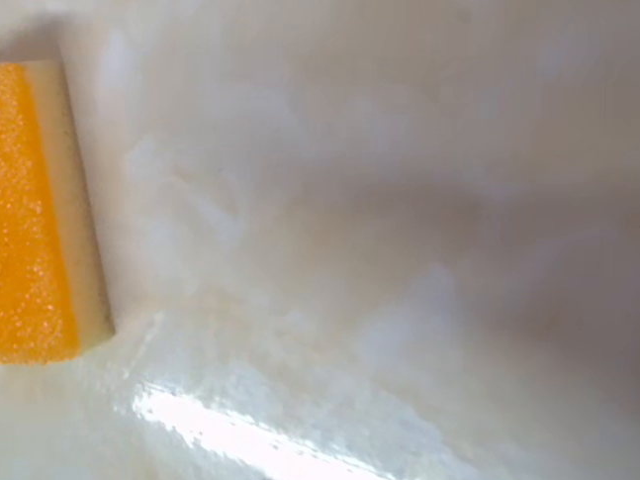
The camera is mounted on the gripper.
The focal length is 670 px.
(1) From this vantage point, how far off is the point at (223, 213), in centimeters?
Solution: Approximately 15.1 cm.
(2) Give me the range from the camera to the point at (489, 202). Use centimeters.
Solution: Approximately 13.4 cm.
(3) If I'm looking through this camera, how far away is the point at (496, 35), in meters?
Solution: Approximately 0.128 m.
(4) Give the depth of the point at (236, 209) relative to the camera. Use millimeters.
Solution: Approximately 150 mm.
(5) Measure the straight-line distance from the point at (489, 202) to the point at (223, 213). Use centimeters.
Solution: Approximately 5.2 cm.
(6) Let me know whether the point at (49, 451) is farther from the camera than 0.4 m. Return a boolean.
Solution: False
